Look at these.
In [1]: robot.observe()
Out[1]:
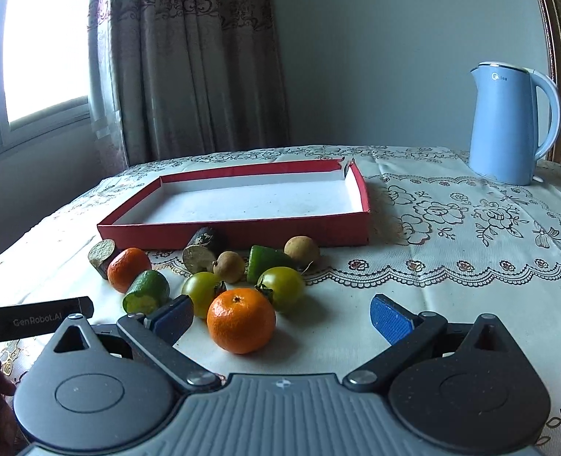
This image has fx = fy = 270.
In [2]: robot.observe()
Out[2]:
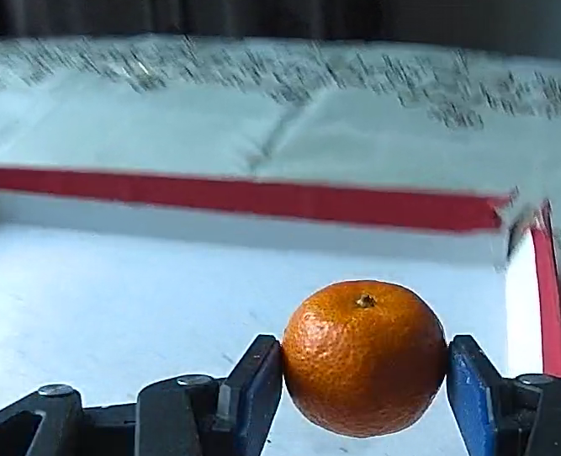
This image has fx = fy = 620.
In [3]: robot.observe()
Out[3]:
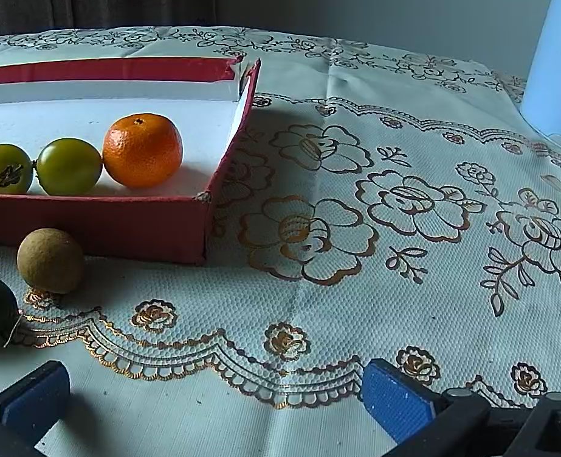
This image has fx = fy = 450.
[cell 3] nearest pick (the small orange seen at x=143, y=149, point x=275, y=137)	the small orange seen at x=143, y=149
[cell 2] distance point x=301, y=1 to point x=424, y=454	1033 mm
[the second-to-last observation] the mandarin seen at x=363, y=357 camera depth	122 mm
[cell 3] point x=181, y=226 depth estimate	183 mm
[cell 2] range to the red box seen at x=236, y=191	286 mm
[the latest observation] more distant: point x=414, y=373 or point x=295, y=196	point x=295, y=196
